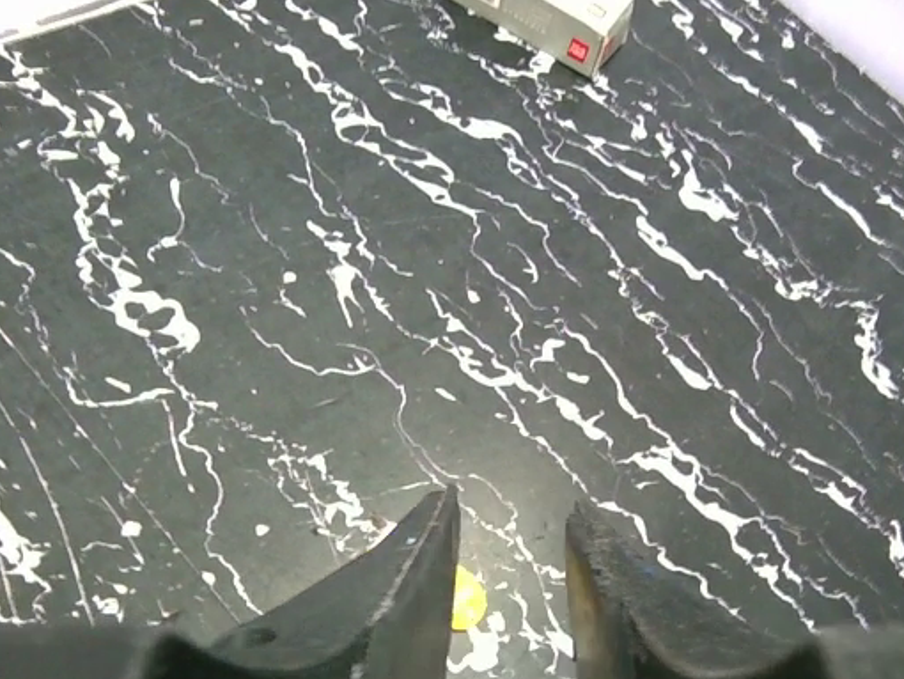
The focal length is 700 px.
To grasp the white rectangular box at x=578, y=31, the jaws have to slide right.
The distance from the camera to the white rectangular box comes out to 43 cm.
